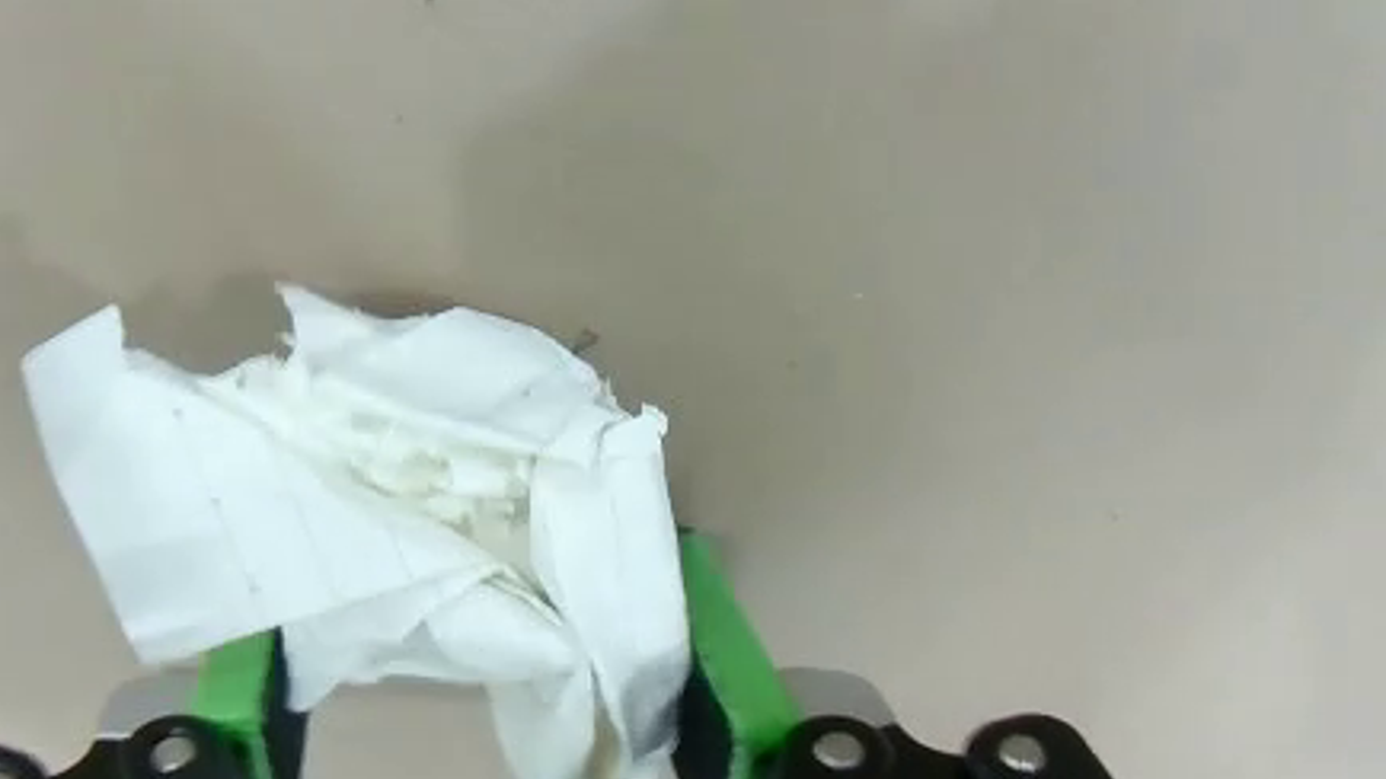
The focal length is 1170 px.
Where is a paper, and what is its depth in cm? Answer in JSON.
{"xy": [429, 499], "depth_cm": 12.5}
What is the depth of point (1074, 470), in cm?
13.8
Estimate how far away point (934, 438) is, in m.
0.136
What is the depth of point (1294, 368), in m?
0.129
